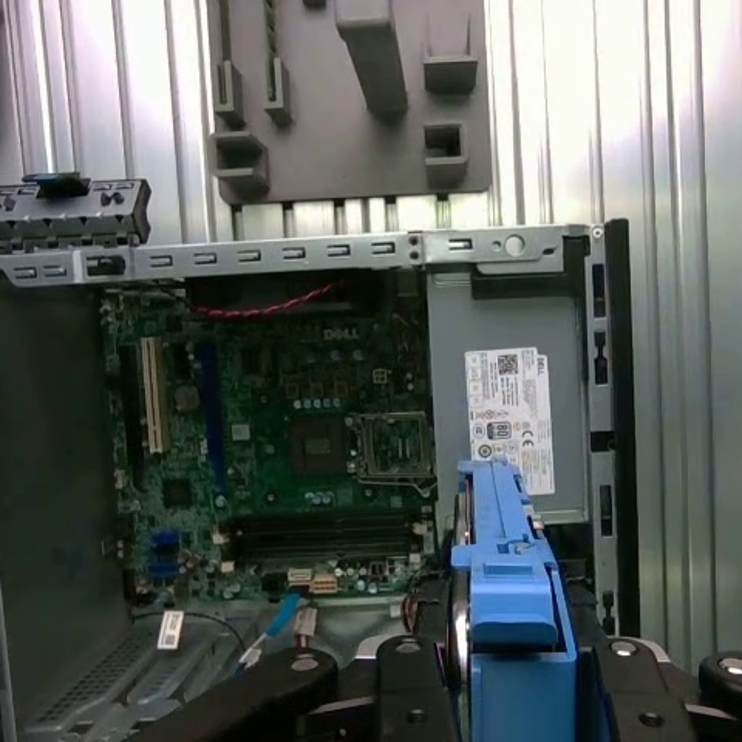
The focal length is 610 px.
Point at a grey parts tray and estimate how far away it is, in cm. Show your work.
Position in the image: (350, 99)
Endpoints: (214, 102), (487, 102)
Size in the image = 487 - 214 = 273 px
Physical size: about 19.9 cm
Depth = focal length * physical size / size in the image = 610 * 19.9 / 273 = 44.5 cm
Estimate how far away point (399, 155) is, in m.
0.460
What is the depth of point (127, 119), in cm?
46.2
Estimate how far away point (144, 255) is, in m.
0.298
